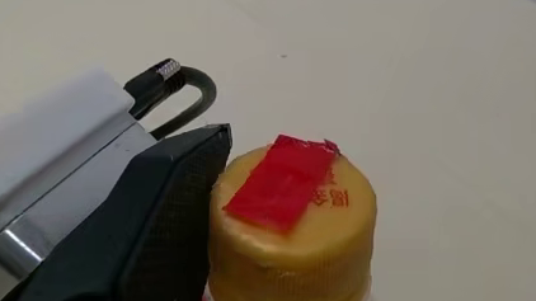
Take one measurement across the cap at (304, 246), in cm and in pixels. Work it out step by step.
Real span ≈ 2.8 cm
Opposite edges: (210, 237), (372, 253)
Span in pixels = sqrt((372 - 210)^2 + (253 - 237)^2) = 163 px
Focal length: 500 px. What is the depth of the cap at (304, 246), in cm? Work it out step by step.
Depth = focal length * real span / span in pixels = 500 * 2.8 / 163 = 8.6 cm
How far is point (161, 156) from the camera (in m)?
0.076
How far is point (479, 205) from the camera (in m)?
0.328
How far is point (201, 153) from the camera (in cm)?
8.3
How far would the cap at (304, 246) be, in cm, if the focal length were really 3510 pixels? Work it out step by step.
Depth = focal length * real span / span in pixels = 3510 * 2.8 / 163 = 60.3 cm
